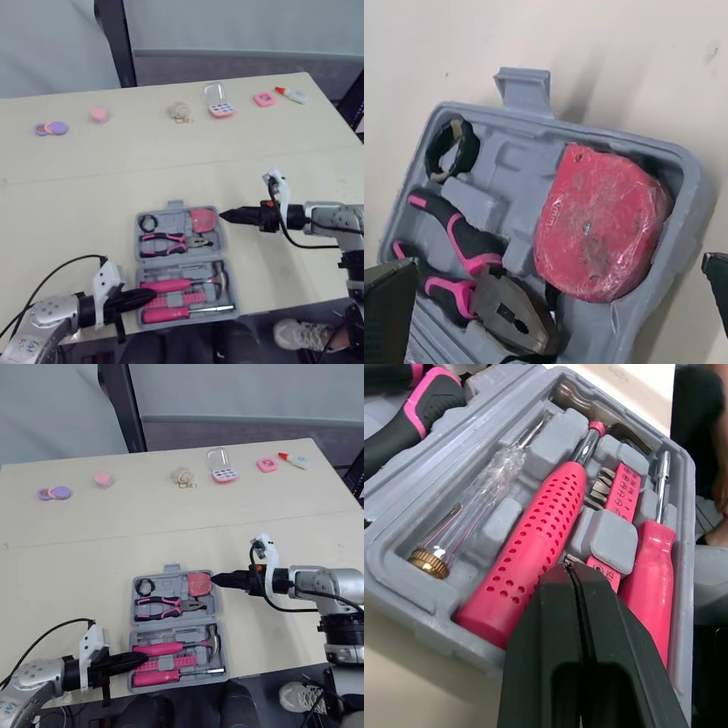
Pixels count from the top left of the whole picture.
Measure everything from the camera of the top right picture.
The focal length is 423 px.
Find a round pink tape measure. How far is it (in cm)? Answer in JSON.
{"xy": [598, 223], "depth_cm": 17.0}
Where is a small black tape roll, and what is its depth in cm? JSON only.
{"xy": [448, 147], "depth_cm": 28.3}
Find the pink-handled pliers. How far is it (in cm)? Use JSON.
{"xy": [509, 309], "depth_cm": 19.8}
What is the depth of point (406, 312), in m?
0.092
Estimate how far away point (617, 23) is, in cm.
21.5
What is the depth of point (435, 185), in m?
0.285
